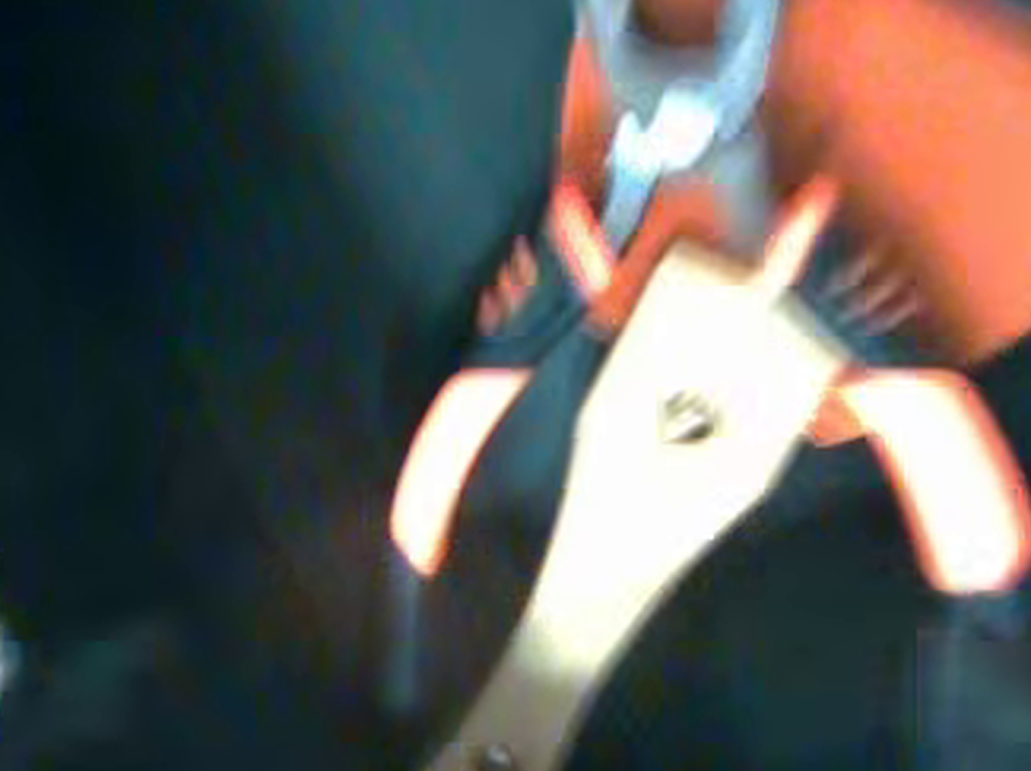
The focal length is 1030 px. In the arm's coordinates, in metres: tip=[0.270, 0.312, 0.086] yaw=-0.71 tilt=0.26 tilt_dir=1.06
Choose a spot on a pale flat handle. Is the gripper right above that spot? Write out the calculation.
Pale flat handle: at (639, 490)
Spot straight below the gripper: (578, 418)
Error right in the image ≈ 0.010 m
Error up in the image ≈ -0.012 m
Image right, in the arm's axes = (cos(yaw), sin(yaw)) = (cos(-0.71), sin(-0.71)) = (0.758, -0.652)
Image up, in the arm's axes = (-sin(yaw), cos(yaw)) = (0.652, 0.758)
Move = error right × image right + error up × image up = 0.010 × (0.758, -0.652) + (-0.012) × (0.652, 0.758) = (0.000, -0.016) m
Goal = tip + move = (0.270, 0.312) + (0.000, -0.016) = (0.270, 0.296) m
Length of the move = √(0.000² + (-0.016)²) = 0.016 m
Lined up (within 0.02 m)? 0.016 < 0.02, so yes
